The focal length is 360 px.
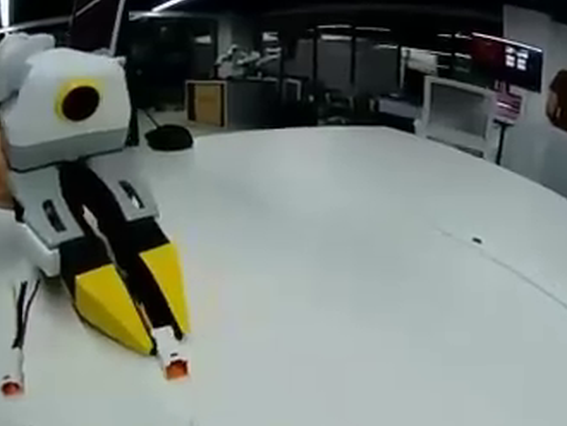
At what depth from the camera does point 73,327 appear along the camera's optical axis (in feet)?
0.535

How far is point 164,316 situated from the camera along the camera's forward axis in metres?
0.166

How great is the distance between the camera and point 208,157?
513 mm

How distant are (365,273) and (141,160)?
0.371 m

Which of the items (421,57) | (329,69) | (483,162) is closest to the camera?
(483,162)

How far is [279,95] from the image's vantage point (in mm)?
5101

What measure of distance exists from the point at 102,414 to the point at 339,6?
5714mm

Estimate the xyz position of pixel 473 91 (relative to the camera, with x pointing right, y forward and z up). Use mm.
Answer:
(1145, 1857, 751)

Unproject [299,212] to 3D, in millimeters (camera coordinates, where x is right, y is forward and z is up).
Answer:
(15, 338, 1)

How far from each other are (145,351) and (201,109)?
513.0 cm

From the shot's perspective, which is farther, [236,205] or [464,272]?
[236,205]

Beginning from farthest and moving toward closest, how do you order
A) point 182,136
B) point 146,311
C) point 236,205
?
1. point 182,136
2. point 236,205
3. point 146,311

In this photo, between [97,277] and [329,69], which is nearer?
[97,277]

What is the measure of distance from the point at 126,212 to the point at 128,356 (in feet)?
0.263

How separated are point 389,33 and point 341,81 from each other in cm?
106.9

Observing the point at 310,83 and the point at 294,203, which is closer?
the point at 294,203

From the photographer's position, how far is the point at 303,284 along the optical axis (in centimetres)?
22.5

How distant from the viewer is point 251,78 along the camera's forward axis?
510.9 cm

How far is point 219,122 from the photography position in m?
4.821

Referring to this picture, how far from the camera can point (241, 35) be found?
17.361ft

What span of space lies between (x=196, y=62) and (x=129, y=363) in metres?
5.811

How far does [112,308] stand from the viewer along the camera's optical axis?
148 mm

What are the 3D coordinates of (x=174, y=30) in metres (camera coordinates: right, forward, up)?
(-1.486, 5.002, 2.940)
